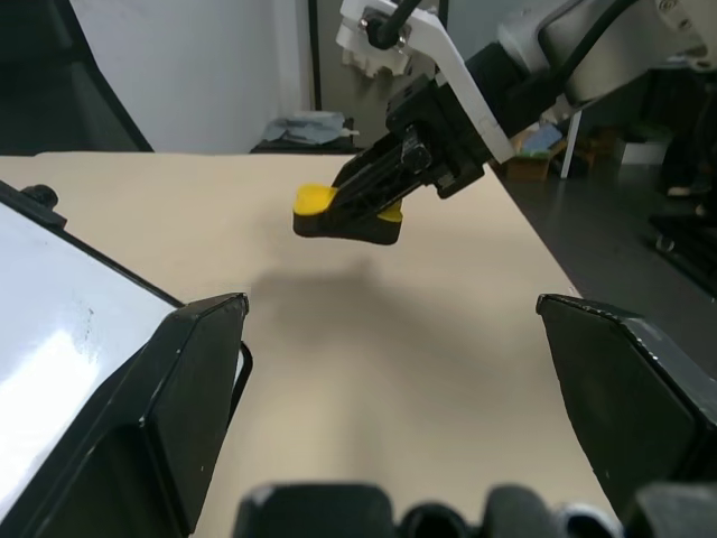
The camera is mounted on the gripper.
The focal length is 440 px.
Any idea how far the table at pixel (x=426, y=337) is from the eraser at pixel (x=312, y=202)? 10.3 cm
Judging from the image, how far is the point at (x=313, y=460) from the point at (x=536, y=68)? 21.1 cm
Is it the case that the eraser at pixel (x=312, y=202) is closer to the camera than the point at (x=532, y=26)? no
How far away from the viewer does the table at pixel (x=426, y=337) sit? 26.2 cm
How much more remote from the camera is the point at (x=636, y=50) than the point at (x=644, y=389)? 12.7 cm
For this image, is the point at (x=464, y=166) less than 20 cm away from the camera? no
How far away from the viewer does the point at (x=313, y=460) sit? 19.5 cm
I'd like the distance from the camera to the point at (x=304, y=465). 19.3 cm
